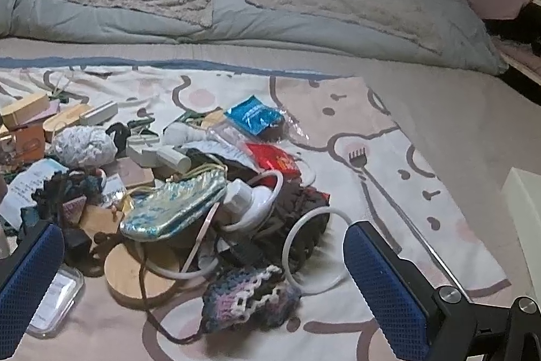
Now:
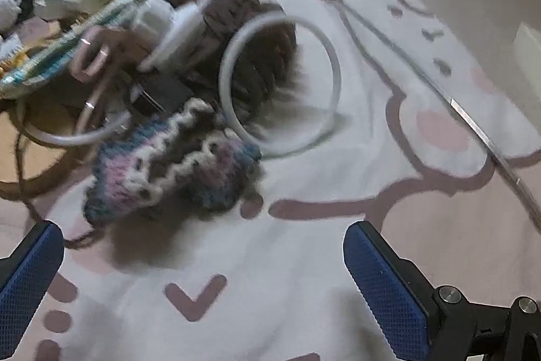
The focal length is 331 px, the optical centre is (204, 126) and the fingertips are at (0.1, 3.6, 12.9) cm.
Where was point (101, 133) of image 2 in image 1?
[201, 272]
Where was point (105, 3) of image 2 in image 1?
[198, 172]
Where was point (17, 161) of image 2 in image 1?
[140, 284]
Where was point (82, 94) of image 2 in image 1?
[185, 242]
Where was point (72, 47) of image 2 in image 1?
[190, 216]
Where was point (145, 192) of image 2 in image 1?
[242, 316]
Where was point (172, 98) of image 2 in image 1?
[248, 254]
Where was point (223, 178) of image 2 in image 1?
[280, 308]
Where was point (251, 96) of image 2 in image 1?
[298, 255]
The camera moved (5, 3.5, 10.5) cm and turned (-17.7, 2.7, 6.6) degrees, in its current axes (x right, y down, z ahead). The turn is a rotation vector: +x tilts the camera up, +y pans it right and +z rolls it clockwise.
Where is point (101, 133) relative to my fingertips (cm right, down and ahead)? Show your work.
Match in image 1: (201, 272)
Lens distortion: small
With the camera's turn undone = (201, 272) rotated by (17.7, -2.7, -6.6) degrees = (196, 162)
Shift in x = 196 - 101 = 95 px
Pixels from centre = 196 - 204 = -8 px
Depth = (focal length * move right - pixels from centre * move ahead) / shift = (331 * 5 - (-8) * 10.5) / 95 = (1655 - (-84)) / 95 = 1739 / 95 = 18.3 cm
Right of the camera ~ -5.9 cm
Down from the camera ~ 0.4 cm
From the fingertips = (right, down, depth) - fingertips = (-5.9, 0.4, 18.3) - (0.1, 3.6, 12.9) = (-6.0, -3.2, 5.4) cm
Between the fingers? no
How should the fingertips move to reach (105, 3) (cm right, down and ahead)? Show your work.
Match in image 1: (198, 172)
Lens distortion: too large to triangulate
Depth by eye ~ 23.0 cm
Right of the camera ~ -7.5 cm
Down from the camera ~ -9.3 cm
From the fingertips = (right, down, depth) - fingertips = (-7.5, -9.3, 23.0) - (0.1, 3.6, 12.9) = (-7.6, -12.9, 10.1) cm
Between the fingers? no
